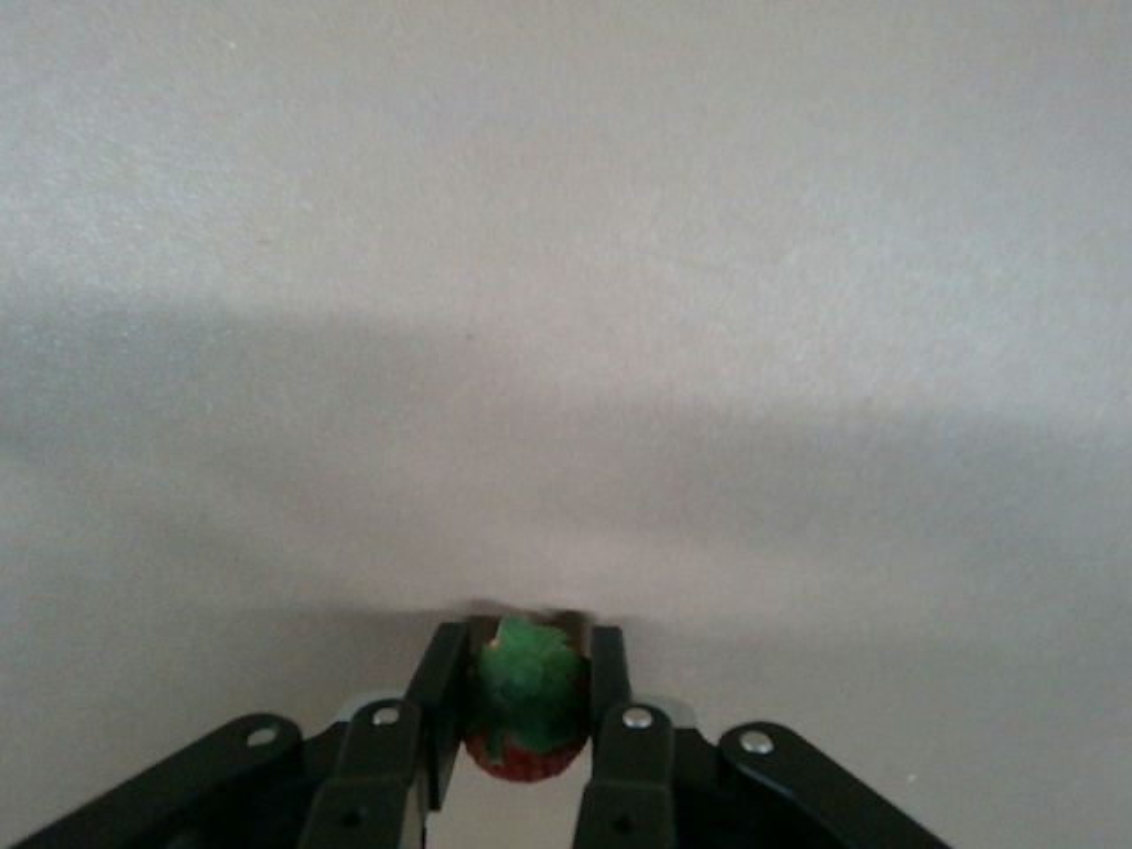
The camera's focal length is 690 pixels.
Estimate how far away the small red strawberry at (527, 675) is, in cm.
13.7
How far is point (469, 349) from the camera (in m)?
0.15
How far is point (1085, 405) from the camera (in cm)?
16.7
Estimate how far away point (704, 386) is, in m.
0.16
